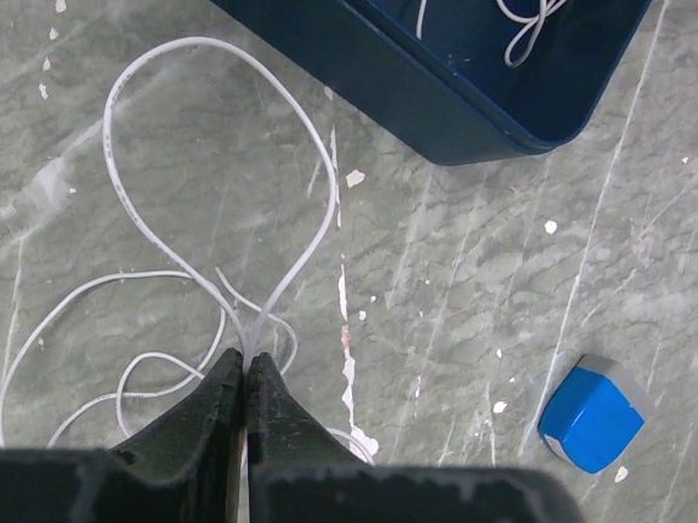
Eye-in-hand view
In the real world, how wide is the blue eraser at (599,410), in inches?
2.2 inches

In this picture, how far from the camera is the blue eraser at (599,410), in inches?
10.4 inches

